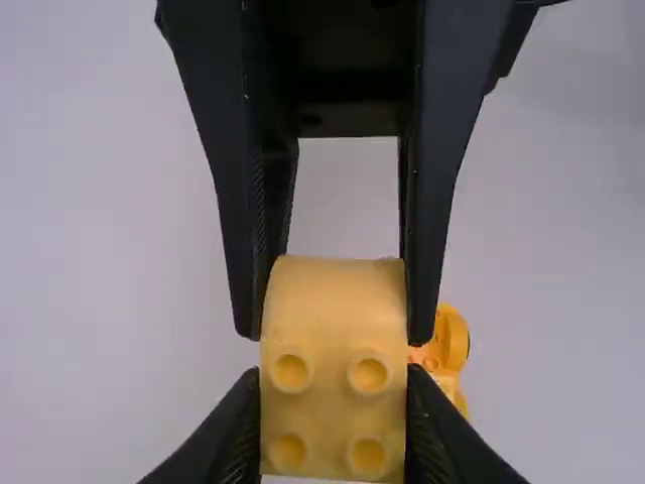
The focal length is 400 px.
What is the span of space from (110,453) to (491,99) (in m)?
0.399

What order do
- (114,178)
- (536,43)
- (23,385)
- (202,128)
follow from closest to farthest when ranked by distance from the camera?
(202,128), (23,385), (114,178), (536,43)

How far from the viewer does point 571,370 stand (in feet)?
0.886

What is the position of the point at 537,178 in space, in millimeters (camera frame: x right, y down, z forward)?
(174, -56, 329)

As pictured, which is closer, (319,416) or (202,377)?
(319,416)

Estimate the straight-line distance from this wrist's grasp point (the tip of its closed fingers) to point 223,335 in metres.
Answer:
0.183

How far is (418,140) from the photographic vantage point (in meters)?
0.078

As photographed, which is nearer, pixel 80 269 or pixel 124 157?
pixel 80 269

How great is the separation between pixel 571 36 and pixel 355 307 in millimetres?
459

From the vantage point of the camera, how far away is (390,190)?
12.34 inches

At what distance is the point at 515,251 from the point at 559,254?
0.118 feet

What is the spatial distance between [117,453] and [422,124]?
0.841 feet

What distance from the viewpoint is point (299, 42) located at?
10.6cm

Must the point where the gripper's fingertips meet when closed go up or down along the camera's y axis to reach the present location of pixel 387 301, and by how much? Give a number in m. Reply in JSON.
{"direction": "up", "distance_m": 0.022}

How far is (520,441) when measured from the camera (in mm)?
250

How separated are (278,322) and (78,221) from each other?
265 mm

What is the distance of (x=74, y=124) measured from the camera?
1.032ft

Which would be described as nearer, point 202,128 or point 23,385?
point 202,128

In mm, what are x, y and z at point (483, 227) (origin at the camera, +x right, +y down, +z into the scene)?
(119, -14, 307)

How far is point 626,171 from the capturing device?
34.0 cm

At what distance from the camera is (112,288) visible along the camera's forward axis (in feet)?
0.875

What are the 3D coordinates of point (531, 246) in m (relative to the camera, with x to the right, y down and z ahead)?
(0.156, 0.000, 0.304)

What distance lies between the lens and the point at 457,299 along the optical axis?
283mm

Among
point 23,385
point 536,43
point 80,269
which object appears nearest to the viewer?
point 23,385

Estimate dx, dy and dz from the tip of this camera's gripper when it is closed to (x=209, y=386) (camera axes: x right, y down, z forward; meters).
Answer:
(-0.078, 0.055, 0.153)

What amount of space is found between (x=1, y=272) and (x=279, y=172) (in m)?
0.259

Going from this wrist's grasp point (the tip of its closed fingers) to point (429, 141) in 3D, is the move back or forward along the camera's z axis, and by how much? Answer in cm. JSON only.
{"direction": "back", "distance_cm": 1.7}
